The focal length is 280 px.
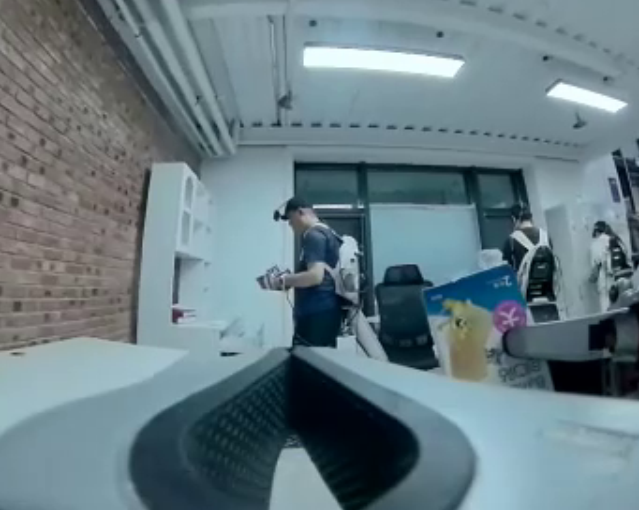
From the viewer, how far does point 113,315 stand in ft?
4.950

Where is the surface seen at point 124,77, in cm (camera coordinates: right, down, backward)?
(-128.2, -115.0, -137.5)

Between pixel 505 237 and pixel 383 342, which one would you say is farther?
pixel 505 237

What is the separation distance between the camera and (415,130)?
3.440 m

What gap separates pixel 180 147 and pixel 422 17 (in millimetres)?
2447

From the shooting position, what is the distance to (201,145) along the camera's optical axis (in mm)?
2930

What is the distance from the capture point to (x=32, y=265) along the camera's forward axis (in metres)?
0.865

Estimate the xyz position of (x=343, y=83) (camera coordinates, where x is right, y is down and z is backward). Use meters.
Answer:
(0.273, -1.685, -2.482)

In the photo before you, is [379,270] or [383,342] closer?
[383,342]

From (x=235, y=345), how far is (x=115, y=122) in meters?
1.676

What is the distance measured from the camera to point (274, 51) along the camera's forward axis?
2000 millimetres

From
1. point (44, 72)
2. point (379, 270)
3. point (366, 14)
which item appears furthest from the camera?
point (379, 270)

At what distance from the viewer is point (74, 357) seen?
883 millimetres

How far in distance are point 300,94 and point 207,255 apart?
6.325 feet

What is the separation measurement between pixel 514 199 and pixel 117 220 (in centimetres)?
503.6

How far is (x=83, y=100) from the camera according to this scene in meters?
1.042

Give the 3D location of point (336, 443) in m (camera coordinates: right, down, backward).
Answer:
(0.006, 0.060, -0.084)

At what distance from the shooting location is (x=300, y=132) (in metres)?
3.251

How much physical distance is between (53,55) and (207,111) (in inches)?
63.14

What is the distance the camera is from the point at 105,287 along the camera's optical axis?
1.429m

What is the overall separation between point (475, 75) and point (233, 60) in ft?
7.764

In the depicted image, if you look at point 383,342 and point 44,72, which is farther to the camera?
point 383,342

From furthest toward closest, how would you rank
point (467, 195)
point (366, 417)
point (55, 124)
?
point (467, 195), point (55, 124), point (366, 417)
